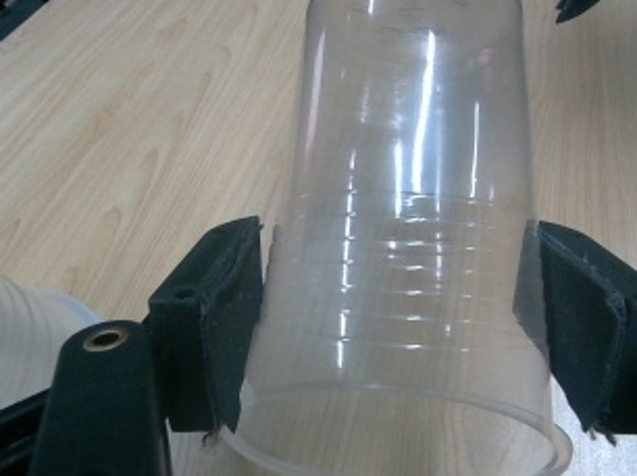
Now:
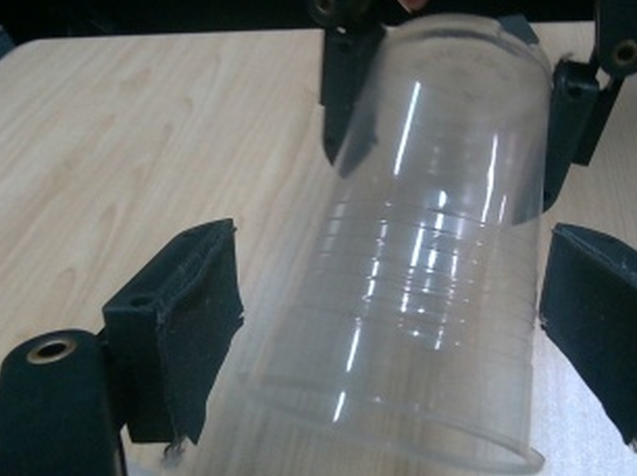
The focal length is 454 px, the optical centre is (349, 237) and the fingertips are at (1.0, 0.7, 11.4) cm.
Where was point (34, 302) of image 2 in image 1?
[82, 239]
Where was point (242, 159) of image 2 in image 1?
[283, 106]
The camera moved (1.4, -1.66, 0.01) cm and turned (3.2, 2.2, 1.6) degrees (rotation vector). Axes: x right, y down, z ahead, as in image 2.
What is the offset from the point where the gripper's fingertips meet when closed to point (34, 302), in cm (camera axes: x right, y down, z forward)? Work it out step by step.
Match in image 1: (82, 239)
Lens distortion: small
Without the rotation = (82, 239) rotated by (-3.2, -2.2, -1.6) degrees = (58, 273)
Shift in y = 273 - 302 = -29 px
Pixels from centre = 273 - 237 = 36 px
Depth = (focal length · move down - pixels from centre · move ahead) / shift = (454 · (-1.66) - 36 · 0.01) / (-29) = (-753.64 - 0.36) / (-29) = -754 / (-29) = 26.0 cm
Right of the camera ≈ -18.3 cm
Down from the camera ≈ 3.8 cm
Offset = (right, down, depth) - fingertips = (-18.3, 3.8, 26.0) - (1.0, 0.7, 11.4) = (-19.3, 3.1, 14.6) cm
Would closing now pinch that exact spot? no
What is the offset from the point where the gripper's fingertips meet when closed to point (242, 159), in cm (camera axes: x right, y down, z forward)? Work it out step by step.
Match in image 1: (283, 106)
Lens distortion: small
Without the rotation = (283, 106) rotated by (-3.2, -2.2, -1.6) degrees = (263, 134)
Shift in y = 134 - 159 = -25 px
Pixels from centre = 134 - 237 = -103 px
Depth = (focal length · move down - pixels from centre · move ahead) / shift = (454 · (-1.66) - (-103) · 0.01) / (-25) = (-753.64 - (-1.03)) / (-25) = -752.61 / (-25) = 30.1 cm
Right of the camera = (x - centre x) · depth / focal length = (242 - 349) · 30.1 / 454 = -7.1 cm
Down from the camera = (y - centre y) · depth / focal length = (159 - 237) · 30.1 / 454 = -5.2 cm
Offset = (right, down, depth) - fingertips = (-7.1, -5.2, 30.1) - (1.0, 0.7, 11.4) = (-8.1, -5.9, 18.7) cm
Would closing now pinch that exact spot? no
